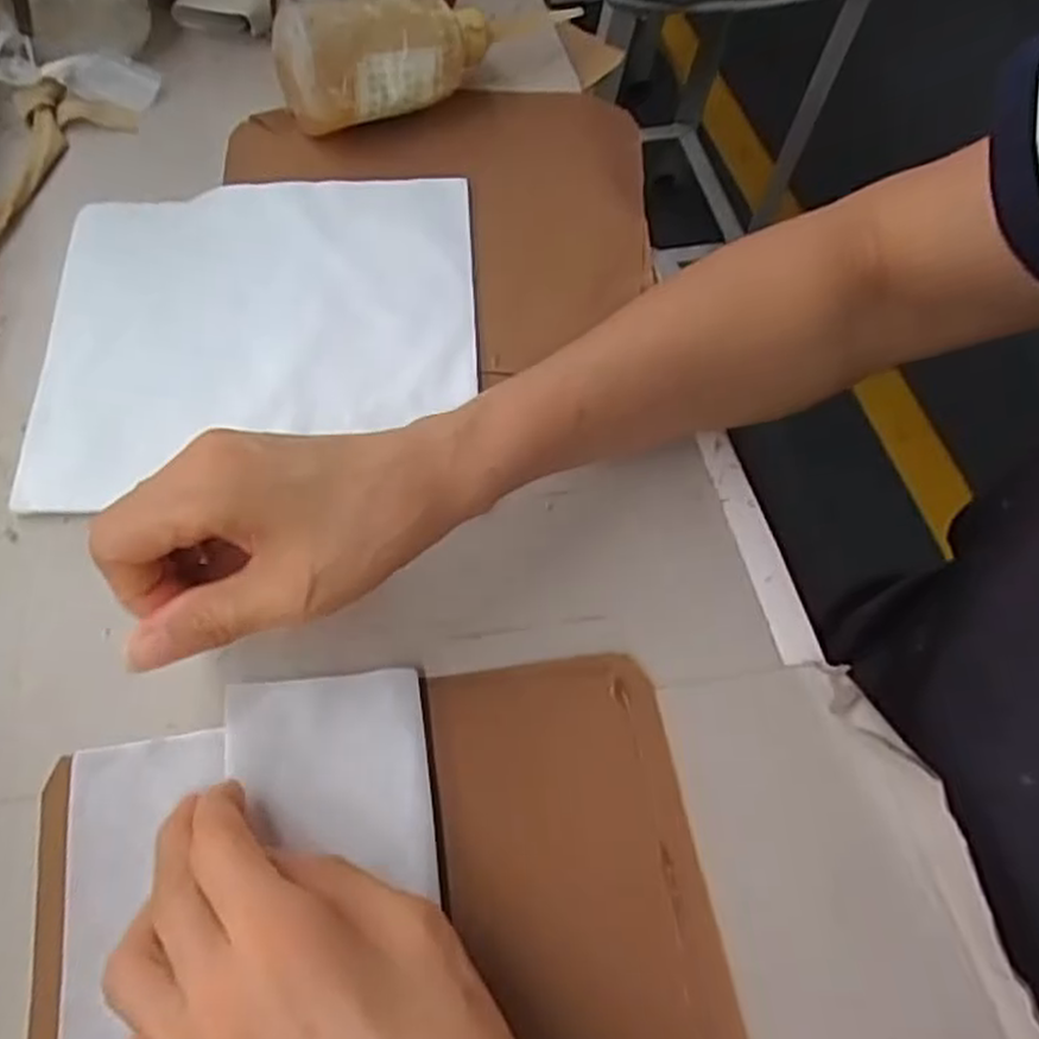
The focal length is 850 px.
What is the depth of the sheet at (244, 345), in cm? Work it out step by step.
Edges: (42, 366), (476, 304)
True size ≈ 21.1 cm
Apparent size = √((476 - 42)² + (366 - 304)²) = 438 px
Depth = focal length · true size / apparent size = 850 · 21.1 / 438 = 40.9 cm
